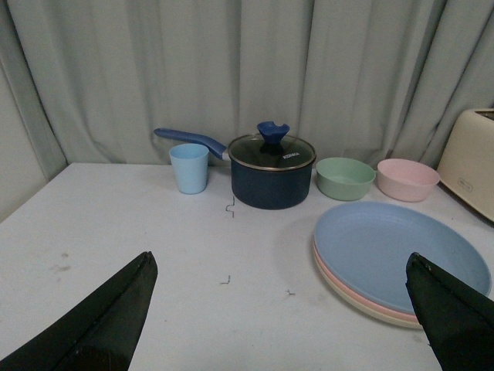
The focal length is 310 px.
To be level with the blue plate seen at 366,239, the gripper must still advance 30.9 cm.
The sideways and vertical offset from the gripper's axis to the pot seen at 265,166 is 2.4 cm to the right and 16.3 cm down.
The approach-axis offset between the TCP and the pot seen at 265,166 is 40.7 cm.
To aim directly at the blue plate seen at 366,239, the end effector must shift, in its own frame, down.
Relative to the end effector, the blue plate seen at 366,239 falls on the right.
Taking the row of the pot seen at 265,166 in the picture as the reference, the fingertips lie below it.
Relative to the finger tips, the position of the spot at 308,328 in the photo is lower.
